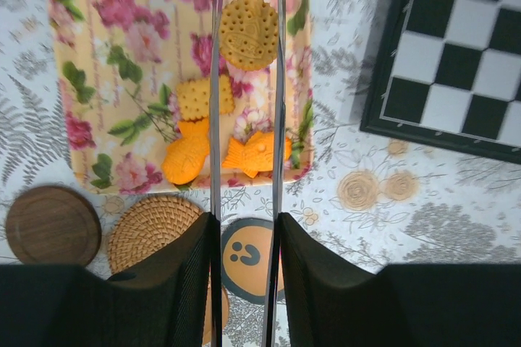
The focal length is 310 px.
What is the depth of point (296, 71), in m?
0.272
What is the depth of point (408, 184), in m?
0.295
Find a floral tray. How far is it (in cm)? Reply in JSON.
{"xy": [89, 95], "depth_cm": 27.5}
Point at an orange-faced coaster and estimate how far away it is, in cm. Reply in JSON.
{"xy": [251, 256], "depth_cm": 30.4}
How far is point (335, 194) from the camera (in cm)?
29.6
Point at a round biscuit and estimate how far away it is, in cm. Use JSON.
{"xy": [248, 24], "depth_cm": 18.9}
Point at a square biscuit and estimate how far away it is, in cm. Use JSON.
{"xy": [193, 97], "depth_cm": 27.0}
